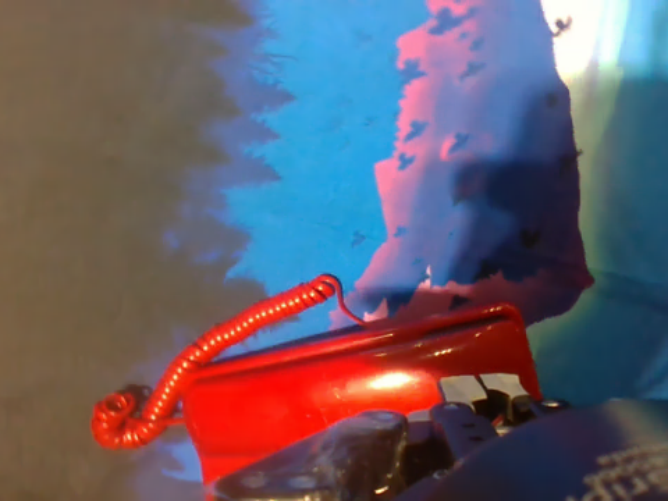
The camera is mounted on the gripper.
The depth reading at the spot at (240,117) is 38.5 centimetres.
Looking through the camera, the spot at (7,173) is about 38.8 centimetres away.
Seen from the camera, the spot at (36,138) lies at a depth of 38.7 centimetres.
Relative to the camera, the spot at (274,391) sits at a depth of 35.3 centimetres.
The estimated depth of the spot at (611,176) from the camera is 38.6 centimetres.
